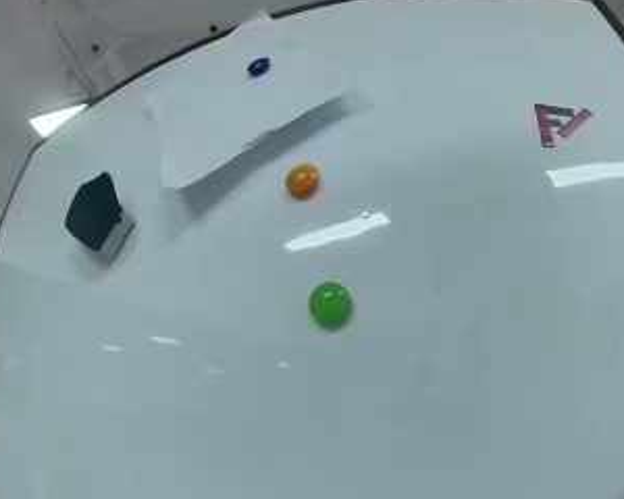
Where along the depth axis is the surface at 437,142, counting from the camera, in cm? 26.8 cm
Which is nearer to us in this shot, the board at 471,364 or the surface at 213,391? the board at 471,364
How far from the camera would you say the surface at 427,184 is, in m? 0.250 m
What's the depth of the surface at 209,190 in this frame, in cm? 34.4 cm
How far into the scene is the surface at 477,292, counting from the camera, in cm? 19.4 cm
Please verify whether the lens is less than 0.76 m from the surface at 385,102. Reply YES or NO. YES
